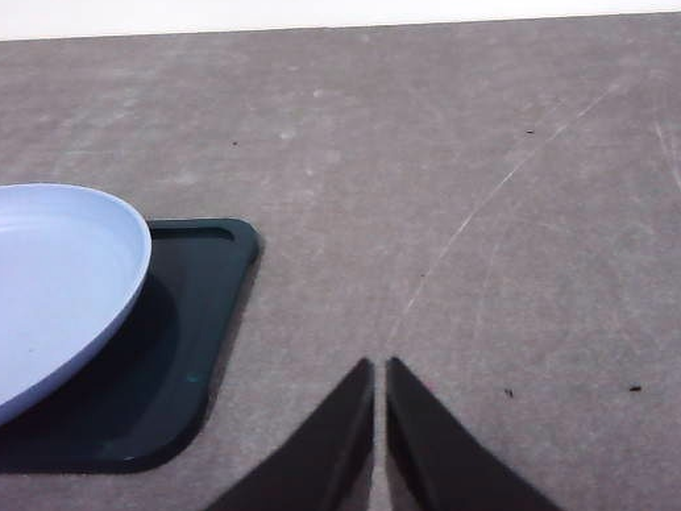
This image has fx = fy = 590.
- How much distance separates the camera from the surface at x=11, y=150 in inches?
= 18.6
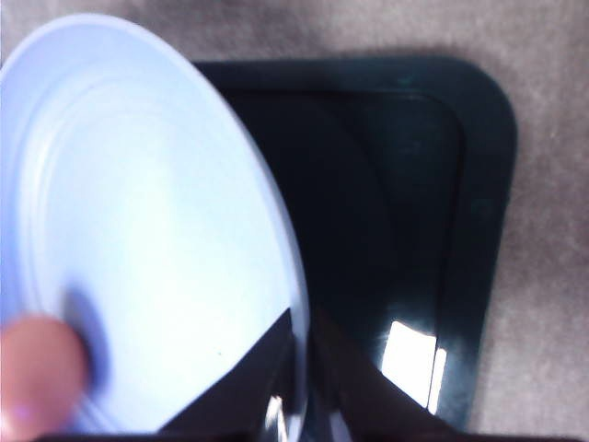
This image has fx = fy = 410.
- How much distance separates the camera from the surface at x=410, y=312 in inches?
= 5.0
